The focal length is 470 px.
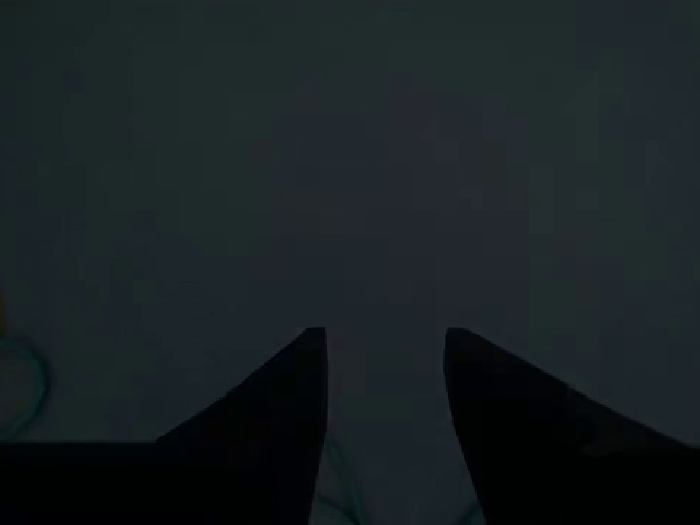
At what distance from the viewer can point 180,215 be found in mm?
169

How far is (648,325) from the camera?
174 mm

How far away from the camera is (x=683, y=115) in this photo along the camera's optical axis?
179 mm

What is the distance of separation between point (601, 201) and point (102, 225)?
182mm

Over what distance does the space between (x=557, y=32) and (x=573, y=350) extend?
11.9cm

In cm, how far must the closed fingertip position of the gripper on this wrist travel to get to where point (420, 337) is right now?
6.3

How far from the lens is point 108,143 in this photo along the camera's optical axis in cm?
17.0

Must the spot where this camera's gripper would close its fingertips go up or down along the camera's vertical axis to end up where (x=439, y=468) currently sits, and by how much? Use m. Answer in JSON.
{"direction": "down", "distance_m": 0.054}

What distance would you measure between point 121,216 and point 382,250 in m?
0.094

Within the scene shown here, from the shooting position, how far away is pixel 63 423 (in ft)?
0.535

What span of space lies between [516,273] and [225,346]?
0.355ft

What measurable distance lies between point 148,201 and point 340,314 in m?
0.080

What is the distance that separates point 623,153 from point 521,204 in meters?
0.044

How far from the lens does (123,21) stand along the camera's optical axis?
0.173 meters

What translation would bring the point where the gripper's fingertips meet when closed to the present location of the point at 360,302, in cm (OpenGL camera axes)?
(-0.6, 0.5, -6.1)

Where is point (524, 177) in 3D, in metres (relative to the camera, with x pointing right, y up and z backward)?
(0.064, 0.031, -0.175)

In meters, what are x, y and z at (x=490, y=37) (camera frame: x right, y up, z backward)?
(0.053, 0.085, -0.178)

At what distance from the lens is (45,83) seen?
170 mm

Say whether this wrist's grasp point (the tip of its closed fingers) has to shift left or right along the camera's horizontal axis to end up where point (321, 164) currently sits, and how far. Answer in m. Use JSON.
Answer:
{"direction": "left", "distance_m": 0.020}

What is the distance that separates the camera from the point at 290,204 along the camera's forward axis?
171mm

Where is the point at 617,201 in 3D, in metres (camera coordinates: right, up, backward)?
(0.099, 0.023, -0.176)

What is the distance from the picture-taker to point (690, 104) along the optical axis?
0.590 feet
